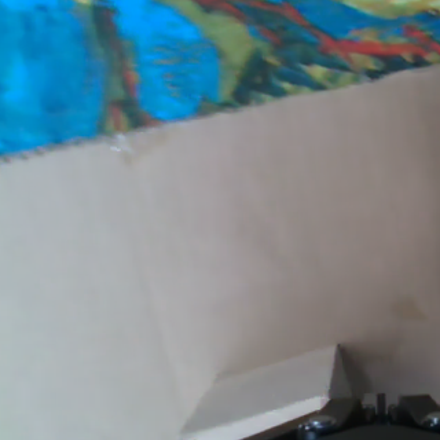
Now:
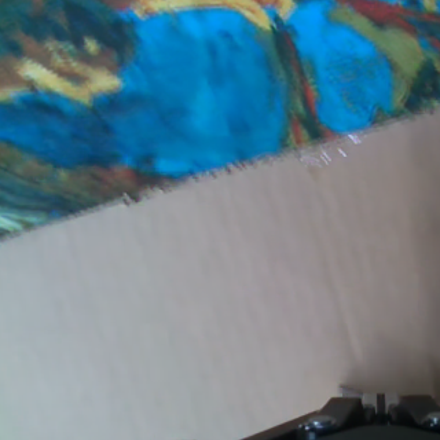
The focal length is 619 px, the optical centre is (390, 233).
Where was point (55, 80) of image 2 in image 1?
out of view
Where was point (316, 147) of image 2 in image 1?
[134, 134]
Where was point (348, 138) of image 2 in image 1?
[170, 127]
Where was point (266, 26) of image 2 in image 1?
[84, 1]
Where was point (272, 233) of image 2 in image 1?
[82, 220]
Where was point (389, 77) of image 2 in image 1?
[216, 66]
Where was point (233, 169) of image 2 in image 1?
[44, 151]
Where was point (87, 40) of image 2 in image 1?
out of view
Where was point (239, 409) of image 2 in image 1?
[42, 403]
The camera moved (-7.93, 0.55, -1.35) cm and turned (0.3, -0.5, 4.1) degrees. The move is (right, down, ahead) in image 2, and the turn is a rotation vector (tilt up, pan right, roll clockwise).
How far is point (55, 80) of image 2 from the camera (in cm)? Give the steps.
Same point in image 1: out of view, so can't triangulate
Depth by eye: about 28.3 cm
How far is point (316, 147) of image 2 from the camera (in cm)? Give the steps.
Same point in image 1: (134, 134)
Lens distortion: small
Without the rotation = (134, 134) rotated by (-0.3, 0.5, -4.1) degrees = (134, 156)
Disparity in x = 134 - 316 = -182 px
Pixels from centre = 134 - 390 = -256 px
Depth = (focal length * move right - pixels from centre * move ahead) / disparity = (619 * (-7.93) - (-256) * (-1.35)) / (-182) = (-4908.67 - 345.6) / (-182) = -5254.27 / (-182) = 28.9 cm
